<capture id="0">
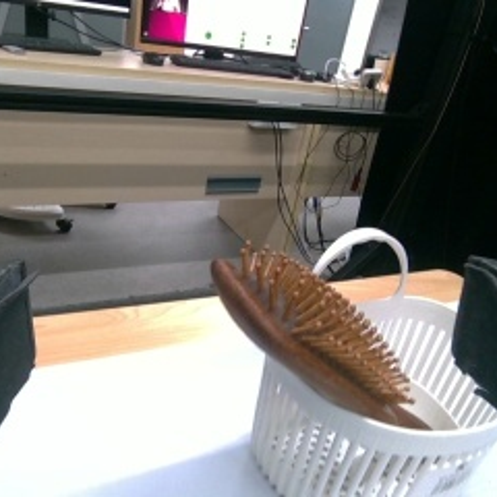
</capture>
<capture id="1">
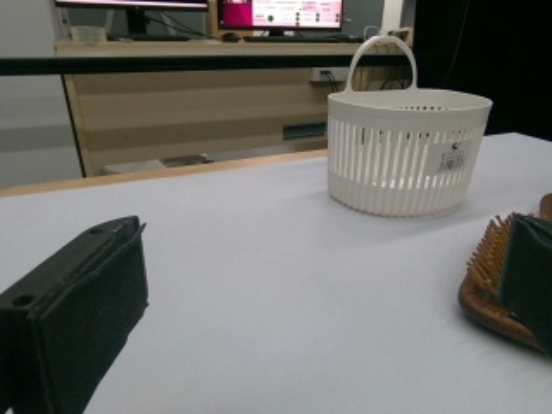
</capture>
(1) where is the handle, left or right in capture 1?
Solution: right
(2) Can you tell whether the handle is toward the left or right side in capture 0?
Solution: right
